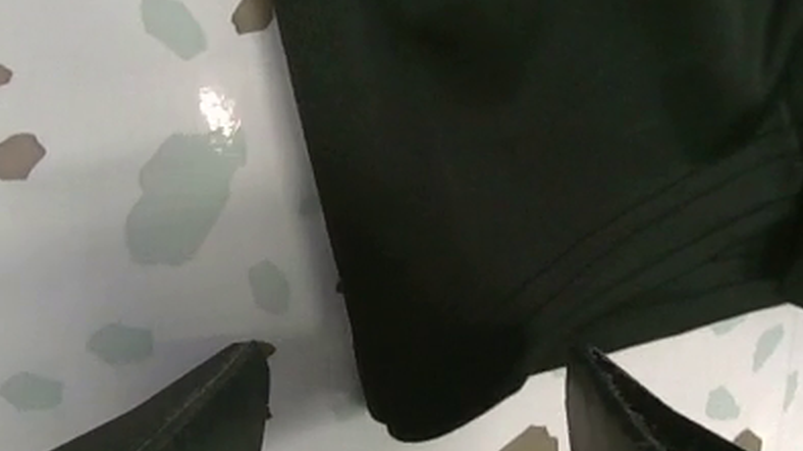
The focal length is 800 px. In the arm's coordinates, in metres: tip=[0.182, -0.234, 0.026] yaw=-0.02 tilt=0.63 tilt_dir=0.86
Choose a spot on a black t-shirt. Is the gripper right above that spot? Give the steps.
Black t-shirt: at (663, 21)
Spot straight below the gripper: (388, 332)
Error right in the image ≈ 0.060 m
Error up in the image ≈ 0.058 m
Image right, in the arm's axes = (cos(yaw), sin(yaw)) = (cos(-0.02), sin(-0.02)) = (1.000, -0.020)
Image up, in the arm's axes = (-sin(yaw), cos(yaw)) = (0.020, 1.000)
Move = error right · image right + error up · image up = 0.060 · (1.000, -0.020) + 0.058 · (0.020, 1.000) = (0.061, 0.057) m
Target = tip + move = (0.182, -0.234) + (0.061, 0.057) = (0.243, -0.177) m
Length of the move = √(0.061² + 0.057²) = 0.083 m
Lined up (within 0.02 m)? 0.083 ≥ 0.02, so no
